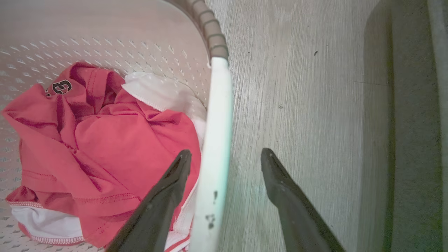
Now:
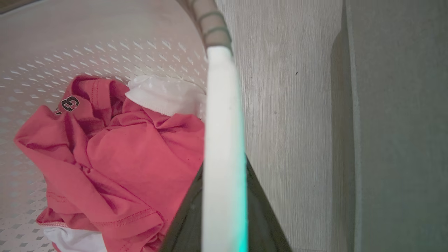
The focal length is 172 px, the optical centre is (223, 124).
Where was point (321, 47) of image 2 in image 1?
[352, 21]
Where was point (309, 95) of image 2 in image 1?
[333, 87]
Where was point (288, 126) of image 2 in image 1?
[299, 129]
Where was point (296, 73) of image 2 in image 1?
[315, 53]
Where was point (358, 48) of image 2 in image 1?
out of view
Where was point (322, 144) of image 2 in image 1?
[348, 161]
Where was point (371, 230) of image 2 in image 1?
out of view
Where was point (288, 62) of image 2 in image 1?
[304, 37]
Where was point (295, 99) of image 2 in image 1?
[311, 90]
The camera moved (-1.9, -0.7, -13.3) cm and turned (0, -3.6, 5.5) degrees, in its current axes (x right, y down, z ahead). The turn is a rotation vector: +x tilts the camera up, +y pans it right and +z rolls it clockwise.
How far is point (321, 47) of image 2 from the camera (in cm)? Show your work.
Match in image 1: (352, 21)
Lens distortion: small
Without the rotation = (352, 21) rotated by (0, 3.6, -5.5) degrees = (358, 3)
Disparity in y = 3 - 47 = -44 px
Pixels from centre = 3 - 124 = -121 px
Depth = (focal length × move down - pixels from centre × move ahead) / disparity = (172 × (-0.7) - (-121) × (-13.3)) / (-44) = (-120.4 - 1609.3) / (-44) = -1729.7 / (-44) = 39.3 cm
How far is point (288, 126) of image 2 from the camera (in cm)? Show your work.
Match in image 1: (299, 129)
Lens distortion: small
Without the rotation = (299, 129) rotated by (0, 3.6, -5.5) degrees = (312, 121)
Disparity in x = 312 - 288 = 24 px
Pixels from centre = 312 - 223 = 89 px
Depth = (focal length × move right - pixels from centre × move ahead) / disparity = (172 × (-1.9) - 89 × (-13.3)) / 24 = (-326.8 - (-1183.7)) / 24 = 856.9 / 24 = 35.7 cm
